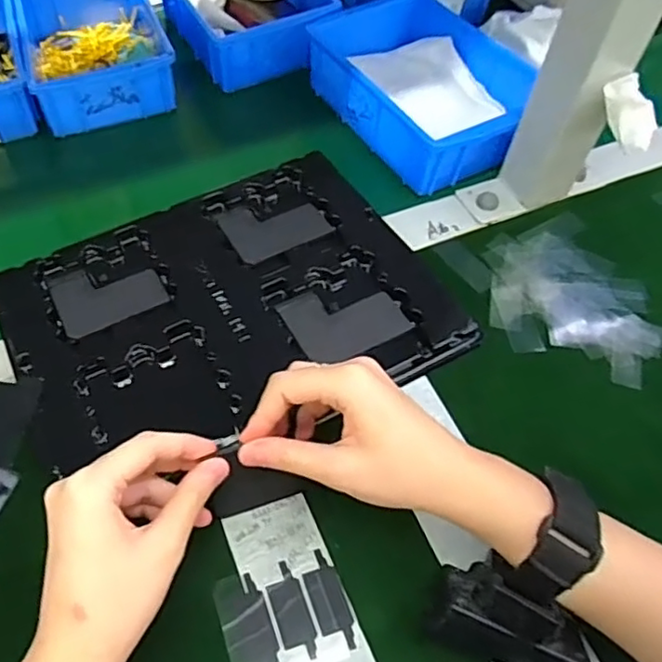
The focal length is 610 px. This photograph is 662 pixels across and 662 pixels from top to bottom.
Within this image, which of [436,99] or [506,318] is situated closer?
[506,318]

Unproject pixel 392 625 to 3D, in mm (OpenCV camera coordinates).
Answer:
(30, 158, 354)

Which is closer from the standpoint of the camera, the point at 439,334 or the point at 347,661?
the point at 347,661

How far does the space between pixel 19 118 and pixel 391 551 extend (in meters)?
0.499

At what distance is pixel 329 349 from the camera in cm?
42.7

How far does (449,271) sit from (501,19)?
0.333m

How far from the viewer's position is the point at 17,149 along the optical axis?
22.16 inches

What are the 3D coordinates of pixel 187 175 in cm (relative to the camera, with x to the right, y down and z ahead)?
(-15.8, -17.0, 64.0)

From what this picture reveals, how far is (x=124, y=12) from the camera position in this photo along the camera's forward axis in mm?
641

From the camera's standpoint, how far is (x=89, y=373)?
40.2cm

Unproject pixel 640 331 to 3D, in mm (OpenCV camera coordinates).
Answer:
(214, -2, 480)

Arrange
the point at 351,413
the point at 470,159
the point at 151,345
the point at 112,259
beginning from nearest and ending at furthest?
the point at 351,413, the point at 151,345, the point at 112,259, the point at 470,159

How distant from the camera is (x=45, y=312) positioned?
42.1 cm

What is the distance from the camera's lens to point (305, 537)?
375 millimetres

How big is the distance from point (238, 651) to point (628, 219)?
444mm

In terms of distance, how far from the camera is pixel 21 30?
55.0cm

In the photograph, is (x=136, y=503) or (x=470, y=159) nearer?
(x=136, y=503)

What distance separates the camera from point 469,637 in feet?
1.163

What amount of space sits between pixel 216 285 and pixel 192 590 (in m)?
0.202

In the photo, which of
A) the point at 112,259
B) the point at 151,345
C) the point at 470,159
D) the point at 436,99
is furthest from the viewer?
the point at 436,99

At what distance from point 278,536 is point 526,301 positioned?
0.252 m

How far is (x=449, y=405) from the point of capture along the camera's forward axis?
0.432 metres

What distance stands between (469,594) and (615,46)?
342mm
